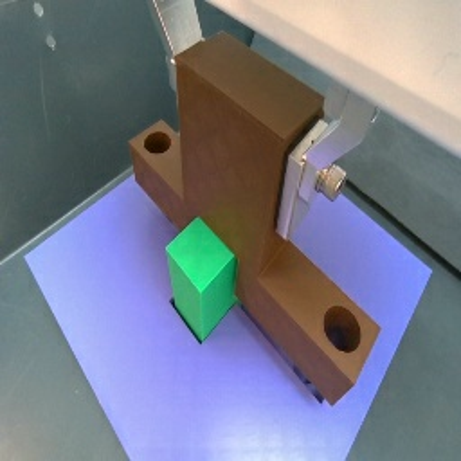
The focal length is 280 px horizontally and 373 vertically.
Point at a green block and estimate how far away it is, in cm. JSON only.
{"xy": [202, 271], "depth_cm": 15.4}
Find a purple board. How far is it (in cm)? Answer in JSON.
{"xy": [108, 343], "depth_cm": 18.5}
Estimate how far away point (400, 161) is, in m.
0.310
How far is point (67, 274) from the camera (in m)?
0.206
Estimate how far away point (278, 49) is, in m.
0.375
